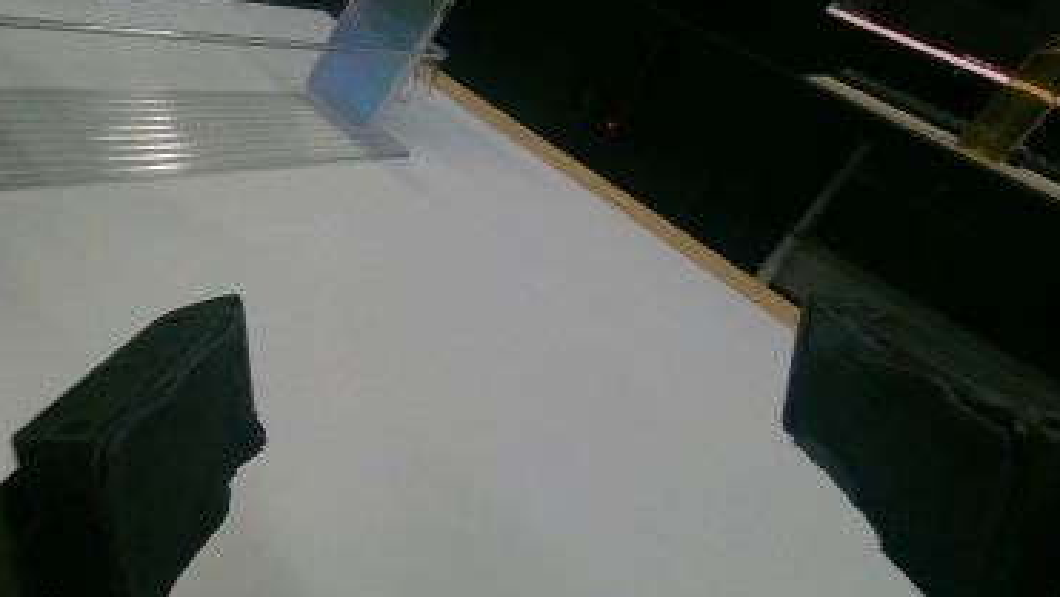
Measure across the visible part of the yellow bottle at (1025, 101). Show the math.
Real size ≈ 7.1 cm
Edge pixels: (1007, 85), (1043, 117)
Size in pixels = √((1043 - 1007)² + (117 - 85)²) = 48 px
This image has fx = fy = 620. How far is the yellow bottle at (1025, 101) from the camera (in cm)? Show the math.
Depth = focal length × real size / size in pixels = 620 × 7.1 / 48 = 91.7 cm
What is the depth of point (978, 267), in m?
1.491
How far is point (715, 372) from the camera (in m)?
0.340
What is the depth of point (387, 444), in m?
0.223
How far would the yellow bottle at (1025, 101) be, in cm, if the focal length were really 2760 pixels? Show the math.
Depth = focal length × real size / size in pixels = 2760 × 7.1 / 48 = 408.2 cm
